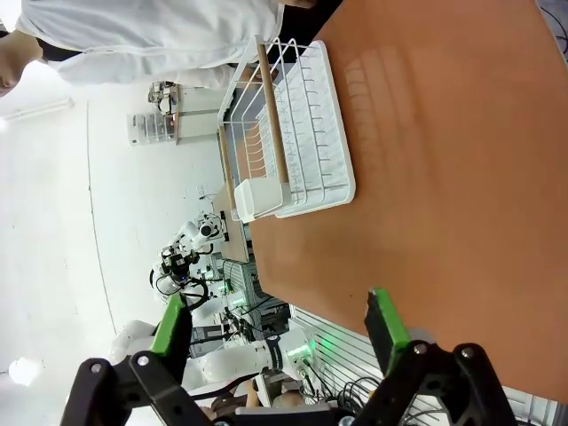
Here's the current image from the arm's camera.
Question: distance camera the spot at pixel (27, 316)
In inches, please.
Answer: 143.2

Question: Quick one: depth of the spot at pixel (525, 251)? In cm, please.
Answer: 26.5

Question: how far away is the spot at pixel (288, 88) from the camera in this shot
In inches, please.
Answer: 29.2

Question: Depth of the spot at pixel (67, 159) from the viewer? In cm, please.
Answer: 427.5

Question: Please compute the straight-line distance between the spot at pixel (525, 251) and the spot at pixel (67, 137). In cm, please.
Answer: 572.1

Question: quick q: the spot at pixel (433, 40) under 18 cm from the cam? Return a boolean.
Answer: False

